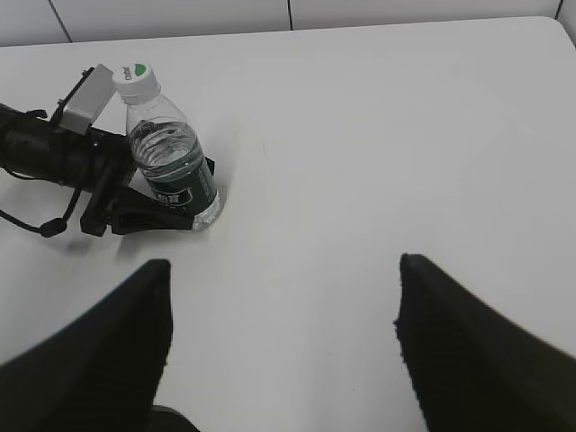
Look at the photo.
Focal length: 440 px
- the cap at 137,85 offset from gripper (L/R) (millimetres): left 108
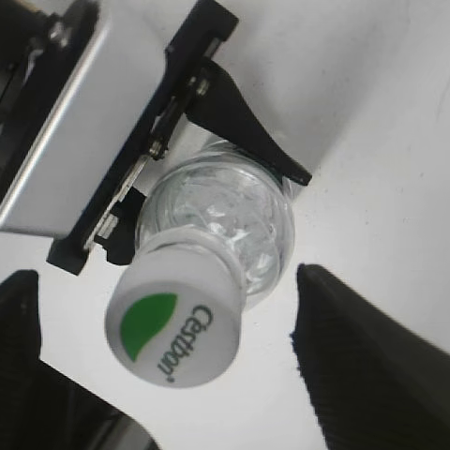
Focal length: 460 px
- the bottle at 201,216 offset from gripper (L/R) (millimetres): right 11
